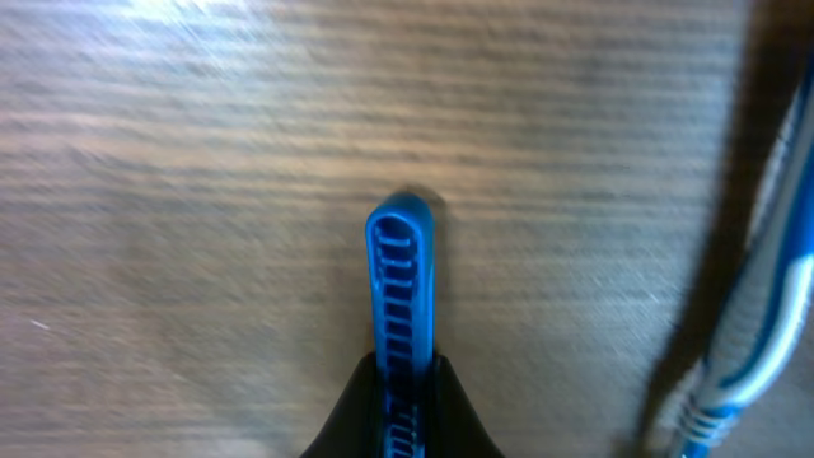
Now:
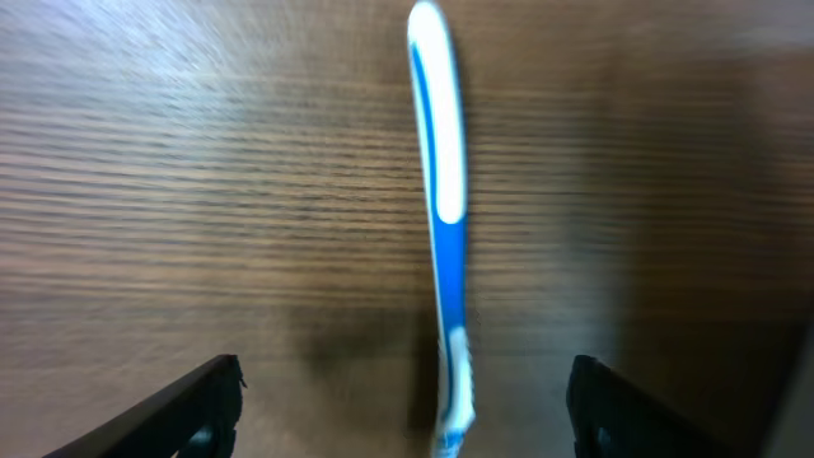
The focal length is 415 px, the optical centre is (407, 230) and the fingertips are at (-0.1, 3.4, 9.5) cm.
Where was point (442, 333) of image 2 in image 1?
[766, 261]
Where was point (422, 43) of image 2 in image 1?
out of view
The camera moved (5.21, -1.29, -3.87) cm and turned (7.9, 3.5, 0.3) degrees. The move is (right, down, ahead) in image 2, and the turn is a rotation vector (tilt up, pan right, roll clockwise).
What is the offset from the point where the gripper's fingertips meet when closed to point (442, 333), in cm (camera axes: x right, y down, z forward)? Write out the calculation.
Same point in image 1: (766, 261)
Lens distortion: small
With the camera's turn undone = (766, 261) rotated by (-7.9, -3.5, -0.3) degrees = (730, 315)
Parallax in x = 730 − 442 = 288 px
Pixels from centre = 730 − 407 = 323 px
Depth = (focal length × move right − pixels from centre × move ahead) / parallax = (415 × 5.21 − 323 × (-3.87)) / 288 = (2162.15 − (-1250.01)) / 288 = 3412.16 / 288 = 11.8 cm
Right of the camera = (x − centre x) × depth / focal length = (442 − 407) × 11.8 / 415 = 1.0 cm
Down from the camera = (y − centre y) × depth / focal length = (333 − 230) × 11.8 / 415 = 2.9 cm
From the fingertips = (right, down, depth) − fingertips = (1.0, 2.9, 11.8) − (-0.1, 3.4, 9.5) = (1.1, -0.5, 2.3) cm
Between the fingers? no
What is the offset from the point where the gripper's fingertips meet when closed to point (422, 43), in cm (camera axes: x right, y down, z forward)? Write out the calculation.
Same point in image 1: out of view, so can't triangulate
Estimated depth ≈ 9.4 cm
Right of the camera = (x − centre x) × depth / focal length = (422 − 407) × 9.4 / 415 = 0.3 cm
Down from the camera = (y − centre y) × depth / focal length = (43 − 230) × 9.4 / 415 = -4.2 cm
From the fingertips = (right, down, depth) − fingertips = (0.3, -4.2, 9.4) − (-0.1, 3.4, 9.5) = (0.4, -7.6, -0.1) cm
Between the fingers? no
